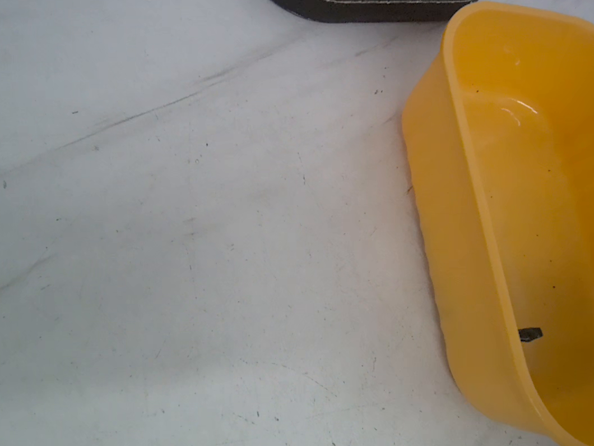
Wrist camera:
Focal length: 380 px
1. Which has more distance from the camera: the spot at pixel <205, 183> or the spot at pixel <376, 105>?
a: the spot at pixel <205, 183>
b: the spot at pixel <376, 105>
b
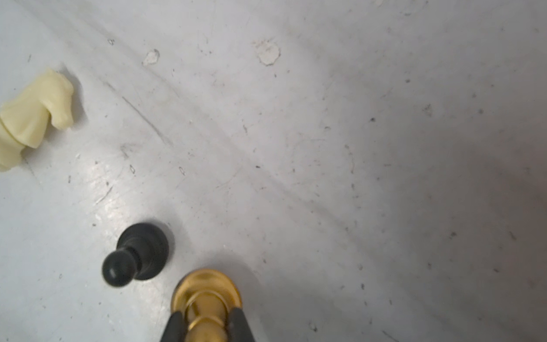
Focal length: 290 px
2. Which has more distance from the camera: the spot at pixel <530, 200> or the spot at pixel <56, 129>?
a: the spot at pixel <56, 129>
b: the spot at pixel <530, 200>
b
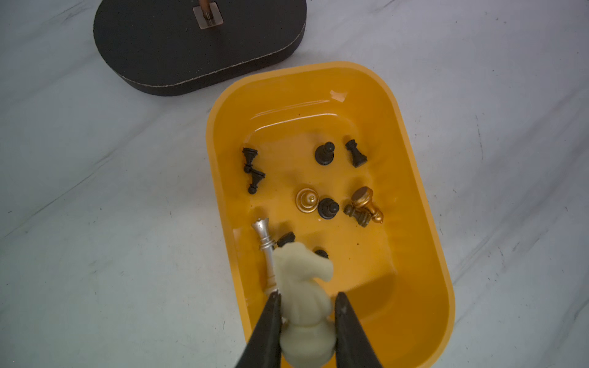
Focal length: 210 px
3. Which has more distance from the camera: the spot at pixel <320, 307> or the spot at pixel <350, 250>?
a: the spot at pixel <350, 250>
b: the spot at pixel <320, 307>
a
